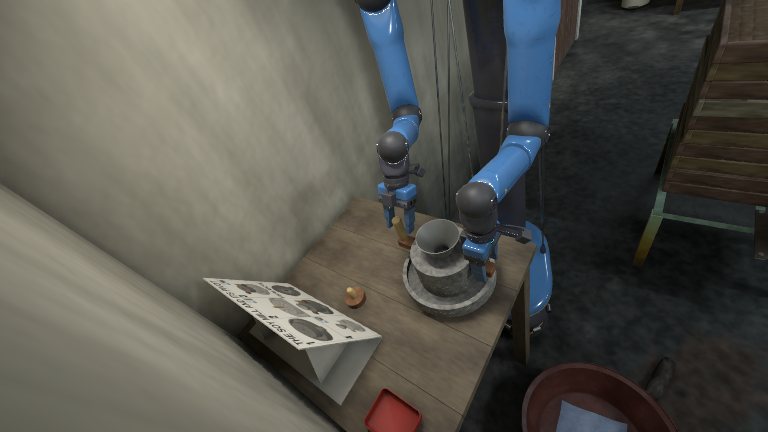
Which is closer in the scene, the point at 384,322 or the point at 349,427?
the point at 349,427

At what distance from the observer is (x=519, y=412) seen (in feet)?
4.373

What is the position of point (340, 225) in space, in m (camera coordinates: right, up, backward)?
(-0.171, -0.037, -1.243)

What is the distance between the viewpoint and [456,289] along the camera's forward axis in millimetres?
824

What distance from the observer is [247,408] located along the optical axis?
36.8cm

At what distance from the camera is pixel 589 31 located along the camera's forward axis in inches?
132.40

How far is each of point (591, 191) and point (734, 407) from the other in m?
1.185

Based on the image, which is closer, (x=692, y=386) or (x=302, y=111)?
(x=302, y=111)

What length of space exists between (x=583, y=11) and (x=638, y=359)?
4.066 metres

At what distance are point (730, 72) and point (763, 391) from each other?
1138mm

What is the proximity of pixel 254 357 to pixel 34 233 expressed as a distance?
62.8 centimetres

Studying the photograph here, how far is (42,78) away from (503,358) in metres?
1.765

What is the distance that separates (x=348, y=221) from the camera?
124.4cm

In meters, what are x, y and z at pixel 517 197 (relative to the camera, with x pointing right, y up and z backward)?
(0.539, 0.075, -1.277)

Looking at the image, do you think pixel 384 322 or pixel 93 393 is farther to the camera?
pixel 384 322

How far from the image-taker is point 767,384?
1159 millimetres

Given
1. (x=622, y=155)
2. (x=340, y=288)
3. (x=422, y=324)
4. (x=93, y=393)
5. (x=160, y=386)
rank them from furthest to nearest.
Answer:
(x=622, y=155) → (x=340, y=288) → (x=422, y=324) → (x=160, y=386) → (x=93, y=393)

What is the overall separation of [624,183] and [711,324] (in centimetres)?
89.9

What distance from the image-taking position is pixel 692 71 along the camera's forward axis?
7.982 ft

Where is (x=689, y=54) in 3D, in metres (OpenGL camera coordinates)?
(2.493, 1.318, -2.583)

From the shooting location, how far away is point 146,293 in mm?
605

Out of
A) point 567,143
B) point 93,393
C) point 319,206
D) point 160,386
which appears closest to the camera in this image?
point 93,393

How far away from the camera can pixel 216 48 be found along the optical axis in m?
0.807
